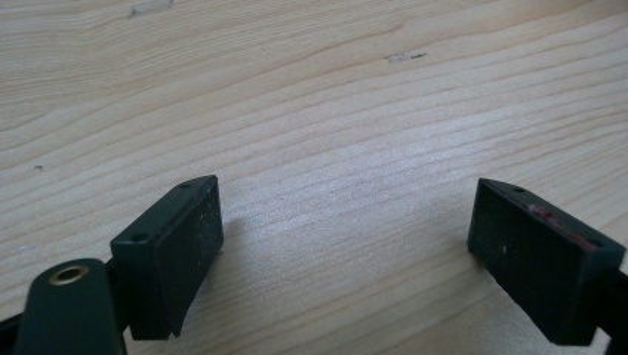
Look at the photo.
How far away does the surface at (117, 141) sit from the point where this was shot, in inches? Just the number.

5

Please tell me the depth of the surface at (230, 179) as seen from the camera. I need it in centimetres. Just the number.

12

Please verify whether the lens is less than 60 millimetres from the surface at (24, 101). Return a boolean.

false

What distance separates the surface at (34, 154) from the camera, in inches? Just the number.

5

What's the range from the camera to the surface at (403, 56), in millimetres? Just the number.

143

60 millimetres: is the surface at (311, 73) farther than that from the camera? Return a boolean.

true

